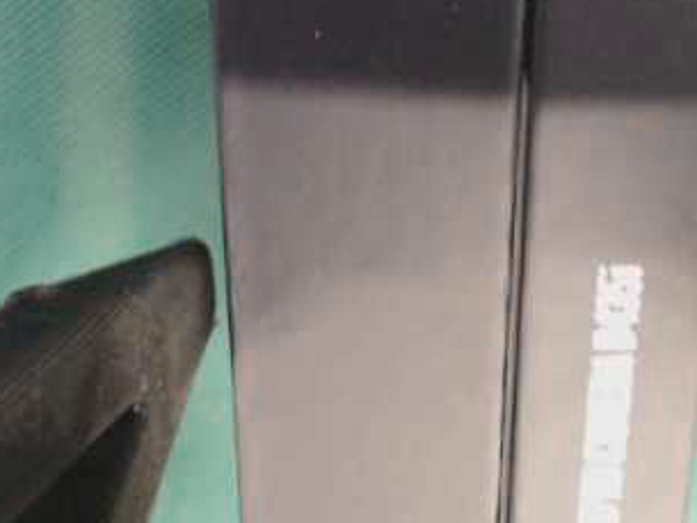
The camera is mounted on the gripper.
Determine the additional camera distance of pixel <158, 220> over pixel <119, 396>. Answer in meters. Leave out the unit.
0.115
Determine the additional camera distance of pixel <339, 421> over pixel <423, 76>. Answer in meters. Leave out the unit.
0.022
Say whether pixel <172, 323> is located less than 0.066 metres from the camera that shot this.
no
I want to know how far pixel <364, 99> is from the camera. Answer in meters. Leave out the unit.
0.143
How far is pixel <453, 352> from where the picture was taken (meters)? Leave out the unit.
0.156
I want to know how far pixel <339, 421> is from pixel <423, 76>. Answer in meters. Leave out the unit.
0.042
